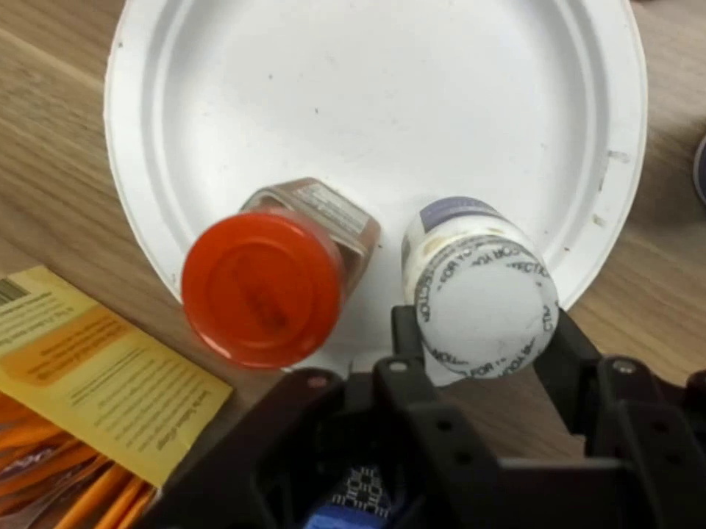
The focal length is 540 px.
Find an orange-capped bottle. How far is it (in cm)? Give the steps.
Position in the image: (276, 263)
Endpoints: (208, 229), (340, 312)
Size in the image = √((340 − 208)² + (312 − 229)²) = 156 px
Actual size ≈ 4.1 cm
Distance = focal length × actual size ÷ size in the image = 540 × 4.1 ÷ 156 = 14.2 cm
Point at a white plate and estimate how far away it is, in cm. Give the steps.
Position in the image: (413, 100)
Endpoints: (117, 186), (636, 186)
Size in the image = 636 − 117 = 519 px
Actual size ≈ 21.4 cm
Distance = focal length × actual size ÷ size in the image = 540 × 21.4 ÷ 519 = 22.3 cm
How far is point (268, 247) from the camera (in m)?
0.140
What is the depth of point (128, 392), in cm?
22.1
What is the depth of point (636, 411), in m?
0.101
